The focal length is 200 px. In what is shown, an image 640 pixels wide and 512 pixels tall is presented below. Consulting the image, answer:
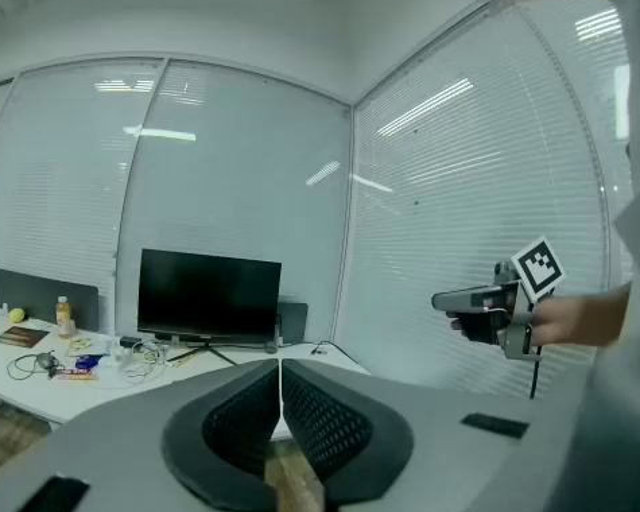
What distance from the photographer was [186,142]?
2.790 ft

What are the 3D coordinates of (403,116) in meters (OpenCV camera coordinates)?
(0.472, -0.742, 0.965)

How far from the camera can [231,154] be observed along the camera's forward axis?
3.183 feet

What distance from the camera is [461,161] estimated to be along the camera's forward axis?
70.2 centimetres

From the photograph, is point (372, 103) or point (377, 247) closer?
point (377, 247)

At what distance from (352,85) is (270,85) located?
2.171ft

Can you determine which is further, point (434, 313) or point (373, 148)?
point (373, 148)

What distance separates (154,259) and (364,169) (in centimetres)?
125.6

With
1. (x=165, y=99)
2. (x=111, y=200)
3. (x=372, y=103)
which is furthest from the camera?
(x=372, y=103)

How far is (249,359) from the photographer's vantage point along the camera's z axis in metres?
0.847

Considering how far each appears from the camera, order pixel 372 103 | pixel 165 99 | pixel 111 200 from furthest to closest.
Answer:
pixel 372 103, pixel 165 99, pixel 111 200

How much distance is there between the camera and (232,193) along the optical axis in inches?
38.43

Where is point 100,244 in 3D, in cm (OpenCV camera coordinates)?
(-104.3, -6.4, 63.6)

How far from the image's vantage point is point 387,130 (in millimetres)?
1075

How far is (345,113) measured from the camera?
4.457ft

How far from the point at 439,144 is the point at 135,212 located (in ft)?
4.736

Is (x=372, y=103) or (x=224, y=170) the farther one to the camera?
(x=372, y=103)

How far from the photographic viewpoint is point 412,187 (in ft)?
2.996

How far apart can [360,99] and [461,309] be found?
5.211 feet

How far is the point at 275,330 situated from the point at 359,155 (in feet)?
3.933

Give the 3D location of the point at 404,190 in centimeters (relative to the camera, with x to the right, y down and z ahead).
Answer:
(41.6, -31.3, 95.4)

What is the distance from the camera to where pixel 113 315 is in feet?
2.165

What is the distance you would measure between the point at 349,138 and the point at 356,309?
1164mm
